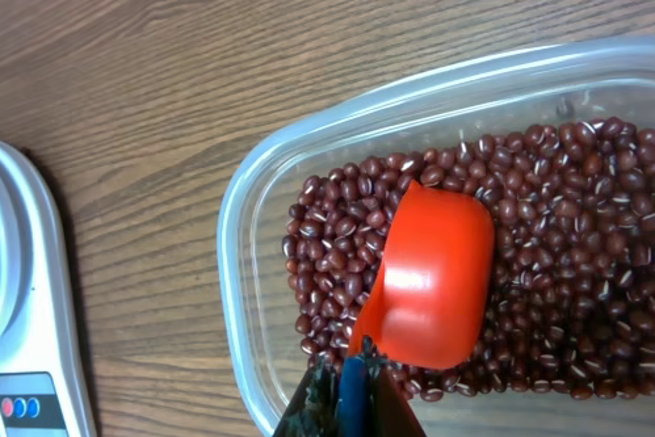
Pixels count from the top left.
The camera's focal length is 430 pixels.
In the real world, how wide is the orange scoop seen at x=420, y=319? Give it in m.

0.037 m

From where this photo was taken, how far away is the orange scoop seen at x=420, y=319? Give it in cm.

13.3 cm

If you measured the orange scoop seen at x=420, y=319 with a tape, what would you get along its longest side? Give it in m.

0.058 m

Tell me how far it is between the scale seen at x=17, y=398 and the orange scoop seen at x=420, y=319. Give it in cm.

29.9 cm

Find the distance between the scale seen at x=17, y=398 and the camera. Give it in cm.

28.0 cm

